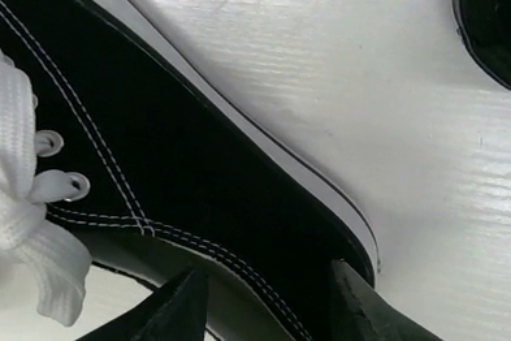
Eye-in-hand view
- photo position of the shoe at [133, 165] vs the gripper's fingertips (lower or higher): Higher.
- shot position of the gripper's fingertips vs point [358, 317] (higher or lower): Higher.
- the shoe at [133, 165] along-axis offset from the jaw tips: 4.6 cm.
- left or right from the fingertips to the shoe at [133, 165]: Left.
